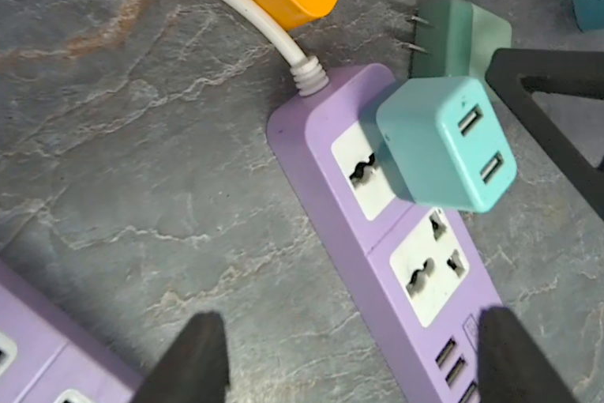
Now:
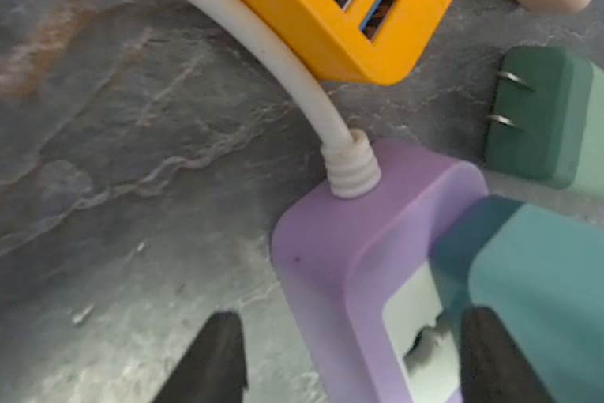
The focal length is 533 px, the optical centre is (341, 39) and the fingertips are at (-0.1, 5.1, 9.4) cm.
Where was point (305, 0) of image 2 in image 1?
out of view
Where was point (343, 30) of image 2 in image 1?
out of view
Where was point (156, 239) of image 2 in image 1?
[196, 125]
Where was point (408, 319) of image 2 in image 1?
[350, 154]
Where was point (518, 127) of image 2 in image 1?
[427, 51]
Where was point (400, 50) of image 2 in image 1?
out of view
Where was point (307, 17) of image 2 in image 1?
out of view
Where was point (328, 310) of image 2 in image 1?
[300, 153]
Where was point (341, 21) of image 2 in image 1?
out of view
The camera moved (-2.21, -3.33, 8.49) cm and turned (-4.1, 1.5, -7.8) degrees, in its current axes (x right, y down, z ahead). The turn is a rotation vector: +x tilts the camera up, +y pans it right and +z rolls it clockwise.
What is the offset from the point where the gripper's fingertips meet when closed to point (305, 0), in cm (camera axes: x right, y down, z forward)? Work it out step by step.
Same point in image 1: out of view, so can't triangulate
Estimated depth ≈ 10.5 cm
Right of the camera = (x - centre x) * depth / focal length = (305 - 341) * 10.5 / 533 = -0.7 cm
Down from the camera = (y - centre y) * depth / focal length = (0 - 39) * 10.5 / 533 = -0.8 cm
From the fingertips = (right, down, depth) - fingertips = (-0.7, -0.8, 10.5) - (-0.1, 5.1, 9.4) = (-0.6, -5.9, 1.1) cm
Would the fingertips close on that exact spot? no
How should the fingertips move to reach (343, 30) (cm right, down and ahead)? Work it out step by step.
Same point in image 1: out of view, so can't triangulate
Estimated depth ≈ 11.1 cm
Right of the camera = (x - centre x) * depth / focal length = (343 - 341) * 11.1 / 533 = 0.0 cm
Down from the camera = (y - centre y) * depth / focal length = (30 - 39) * 11.1 / 533 = -0.2 cm
From the fingertips = (right, down, depth) - fingertips = (0.0, -0.2, 11.1) - (-0.1, 5.1, 9.4) = (0.1, -5.3, 1.7) cm
Would the fingertips close on that exact spot? no
